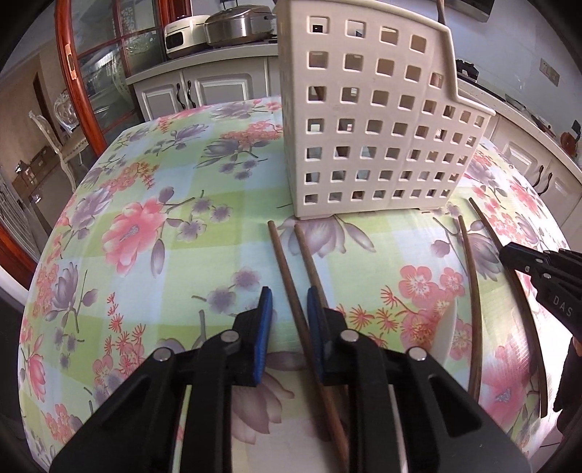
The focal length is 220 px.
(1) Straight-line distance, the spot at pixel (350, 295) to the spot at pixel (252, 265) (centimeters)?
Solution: ~6.7 centimeters.
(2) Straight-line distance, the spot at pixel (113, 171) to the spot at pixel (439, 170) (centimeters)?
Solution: ~38.4 centimeters.
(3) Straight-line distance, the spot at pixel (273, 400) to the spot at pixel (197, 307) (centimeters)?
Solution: ~7.3 centimeters.
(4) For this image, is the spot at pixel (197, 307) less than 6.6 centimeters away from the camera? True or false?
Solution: False.
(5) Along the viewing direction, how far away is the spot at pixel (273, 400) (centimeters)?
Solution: ~9.8 centimeters.
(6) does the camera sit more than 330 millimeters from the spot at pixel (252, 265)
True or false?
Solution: False.
